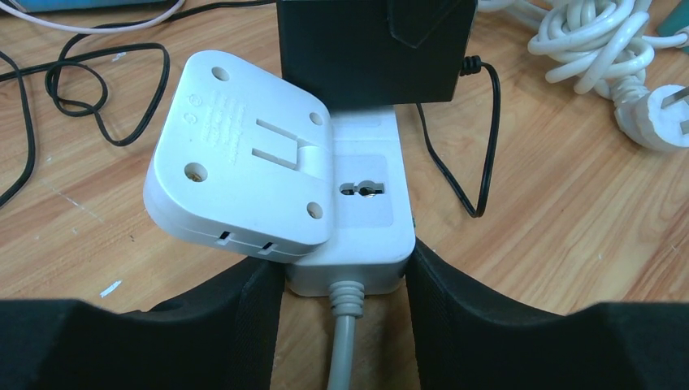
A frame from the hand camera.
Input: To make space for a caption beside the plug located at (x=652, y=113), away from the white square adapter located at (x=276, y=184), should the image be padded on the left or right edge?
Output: right
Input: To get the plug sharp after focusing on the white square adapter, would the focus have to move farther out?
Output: yes
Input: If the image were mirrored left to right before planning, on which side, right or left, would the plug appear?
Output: left
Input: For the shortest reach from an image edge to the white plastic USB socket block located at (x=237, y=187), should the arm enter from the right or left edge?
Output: left
